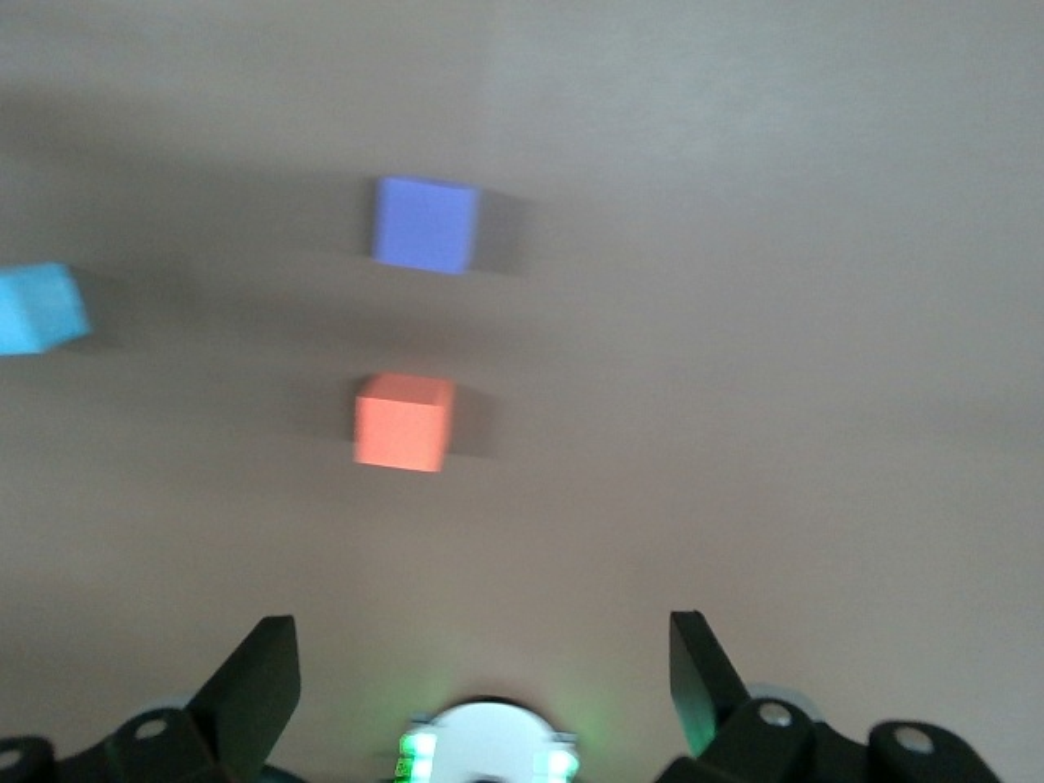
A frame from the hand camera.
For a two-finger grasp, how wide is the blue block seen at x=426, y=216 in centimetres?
around 6.9 centimetres
